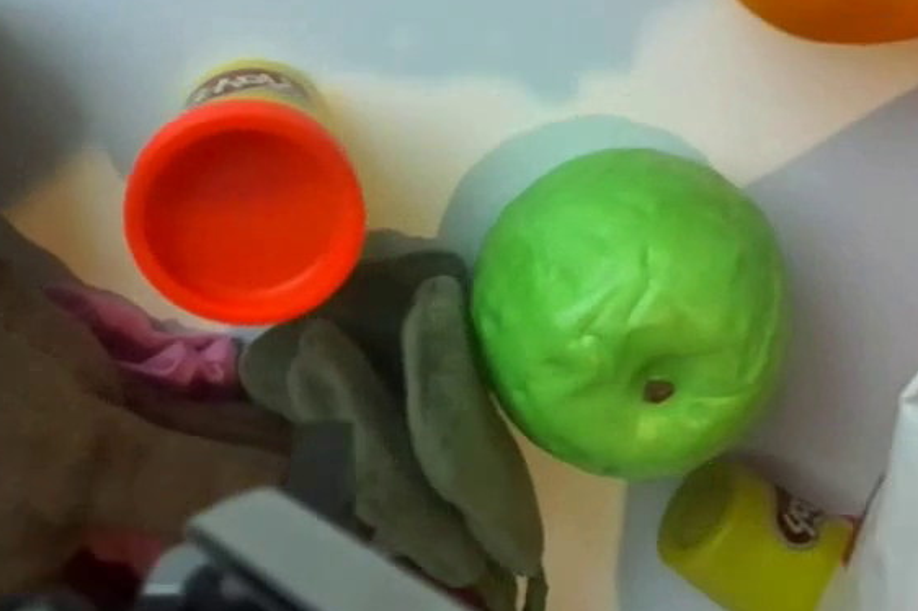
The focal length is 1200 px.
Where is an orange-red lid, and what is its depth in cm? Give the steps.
Position in the image: (240, 208)
Opposite edges: (124, 212), (363, 212)
Size in pixels = 363 - 124 = 239 px
Real size ≈ 5.5 cm
Distance from the camera = focal length × real size / size in pixels = 1200 × 5.5 / 239 = 27.6 cm
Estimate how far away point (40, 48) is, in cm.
29.1
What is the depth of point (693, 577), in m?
0.356
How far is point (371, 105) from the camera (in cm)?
30.5
